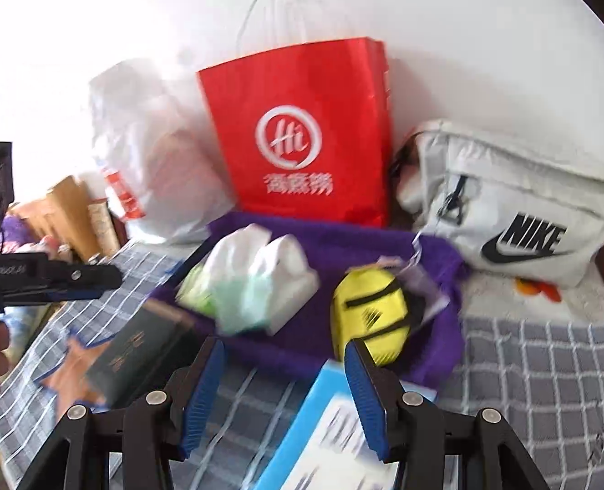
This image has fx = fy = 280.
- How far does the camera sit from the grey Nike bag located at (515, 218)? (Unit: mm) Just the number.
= 258
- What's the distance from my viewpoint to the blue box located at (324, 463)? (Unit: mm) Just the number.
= 135
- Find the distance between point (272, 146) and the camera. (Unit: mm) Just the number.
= 352
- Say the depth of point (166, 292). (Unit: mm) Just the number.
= 323
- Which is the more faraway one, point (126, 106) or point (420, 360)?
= point (126, 106)
